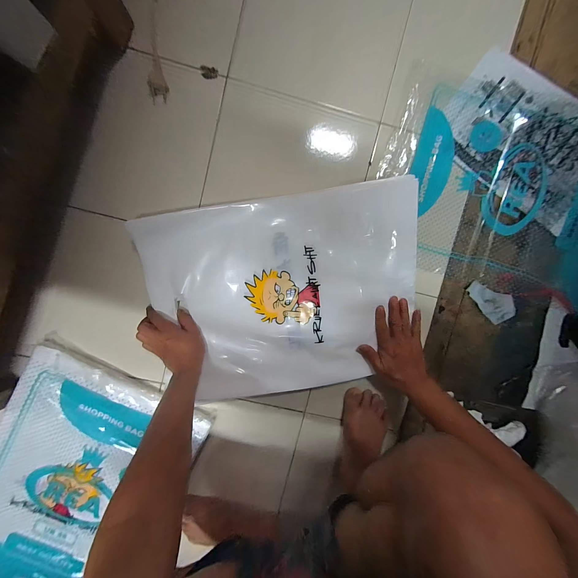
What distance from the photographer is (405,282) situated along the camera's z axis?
18.23 inches

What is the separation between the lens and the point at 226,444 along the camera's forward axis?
53.4 centimetres

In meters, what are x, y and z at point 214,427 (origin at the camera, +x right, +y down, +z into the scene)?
(-0.153, 0.284, 0.501)

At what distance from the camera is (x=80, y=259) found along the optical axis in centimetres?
48.8

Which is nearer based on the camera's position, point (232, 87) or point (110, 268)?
point (232, 87)

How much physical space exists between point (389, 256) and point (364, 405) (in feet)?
0.985

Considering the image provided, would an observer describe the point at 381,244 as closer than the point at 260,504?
Yes

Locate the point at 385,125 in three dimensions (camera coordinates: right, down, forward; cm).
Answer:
(18.4, -31.3, 46.7)

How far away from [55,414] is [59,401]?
29 millimetres

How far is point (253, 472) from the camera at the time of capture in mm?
529

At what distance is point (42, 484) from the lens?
466 millimetres

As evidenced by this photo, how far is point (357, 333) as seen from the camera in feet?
1.538

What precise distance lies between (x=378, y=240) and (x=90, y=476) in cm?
70.3

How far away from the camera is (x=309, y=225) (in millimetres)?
437

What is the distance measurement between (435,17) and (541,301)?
571mm

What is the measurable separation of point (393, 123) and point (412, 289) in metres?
0.317

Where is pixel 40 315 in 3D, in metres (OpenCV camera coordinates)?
(-0.467, 0.049, 0.460)

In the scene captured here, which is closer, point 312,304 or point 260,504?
point 312,304

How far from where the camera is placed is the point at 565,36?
449 mm

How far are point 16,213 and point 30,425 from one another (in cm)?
38.3

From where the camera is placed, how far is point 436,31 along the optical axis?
444 millimetres
